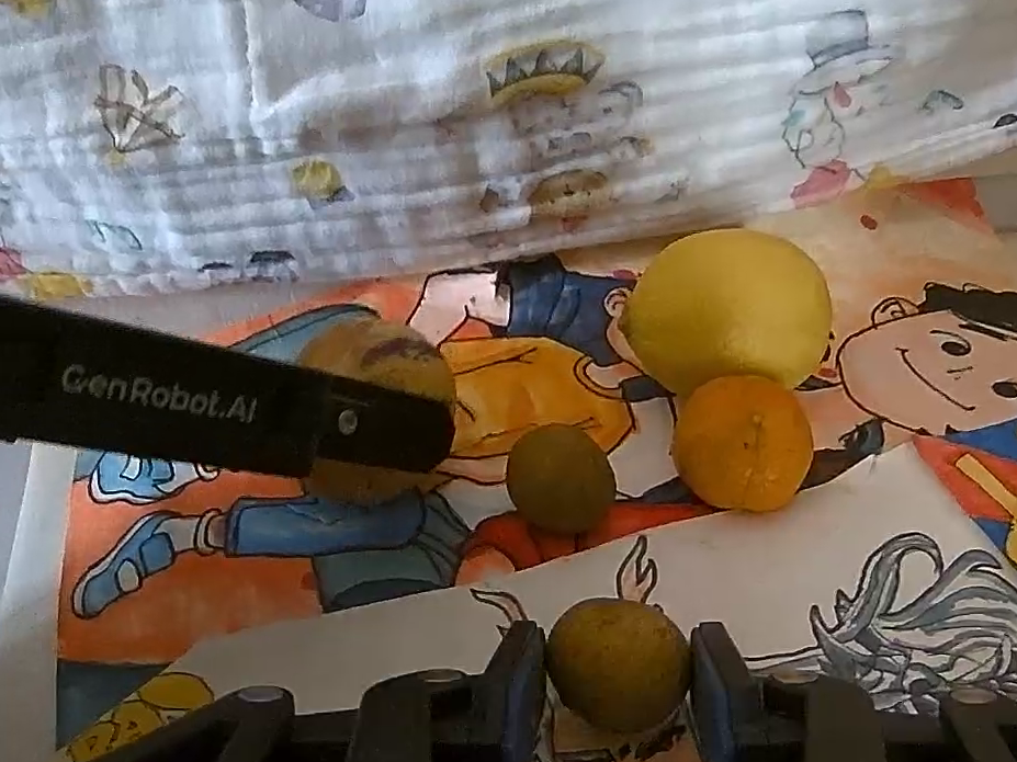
Question: Across the image, toward the small brown fruit near column 560, row 478, which way does the big yellow lemon need to go? Left or right? Return JSON.
Answer: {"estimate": "left"}

Question: Would a robot that picked up the small olive-brown fruit near column 617, row 661 and carried it to the small brown fruit near column 560, row 478 need to move it farther from the camera or closer to the camera? Return JSON.
Answer: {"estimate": "farther"}

Question: The big yellow lemon is the goal; which way does the small olive-brown fruit near column 617, row 661 move relative to the camera: farther or closer? Return JSON.
Answer: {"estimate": "farther"}

Question: Should the small olive-brown fruit near column 617, row 661 go down or up in the frame in order to reach the small brown fruit near column 560, row 478? Return JSON.
Answer: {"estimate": "up"}

Question: Which direction in the image, down or up, should the big yellow lemon be moved toward the small brown fruit near column 560, row 478? Return JSON.
Answer: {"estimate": "down"}

Question: Considering the gripper fingers open to 6 cm, is the small brown fruit near column 560, row 478 too wide to fit between them? Return JSON.
Answer: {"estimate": false}

